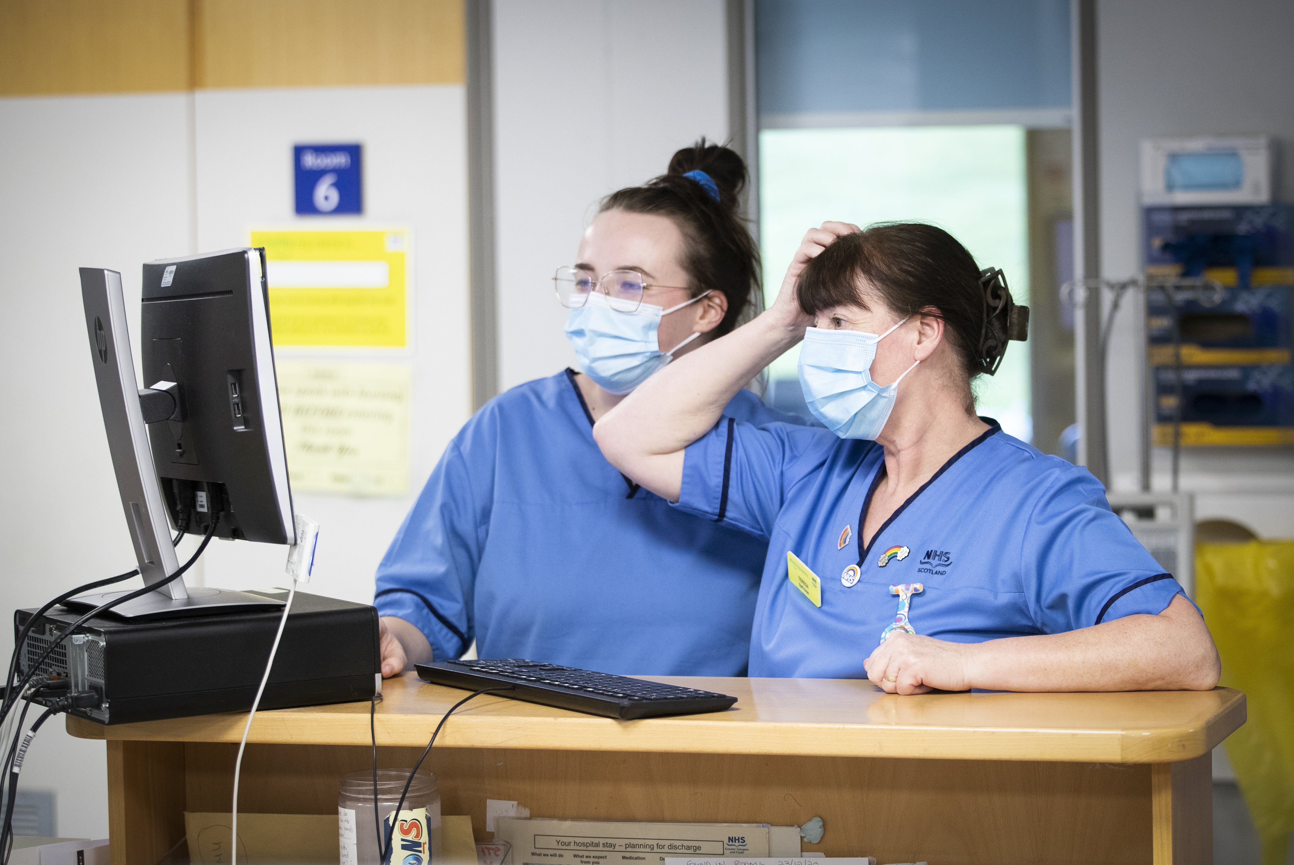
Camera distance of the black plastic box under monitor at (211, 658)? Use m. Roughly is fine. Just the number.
1.6
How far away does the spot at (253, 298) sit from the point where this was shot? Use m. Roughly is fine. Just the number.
1.6
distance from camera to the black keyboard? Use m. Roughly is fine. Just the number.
1.6
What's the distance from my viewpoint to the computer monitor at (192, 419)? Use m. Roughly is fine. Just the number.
1.7
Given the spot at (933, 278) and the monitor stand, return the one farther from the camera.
spot at (933, 278)
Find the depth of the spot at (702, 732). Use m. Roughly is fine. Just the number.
1.5
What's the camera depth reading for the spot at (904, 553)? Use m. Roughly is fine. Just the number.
1.9
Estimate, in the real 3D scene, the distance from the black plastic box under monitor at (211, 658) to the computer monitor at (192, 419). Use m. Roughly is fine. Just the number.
0.3
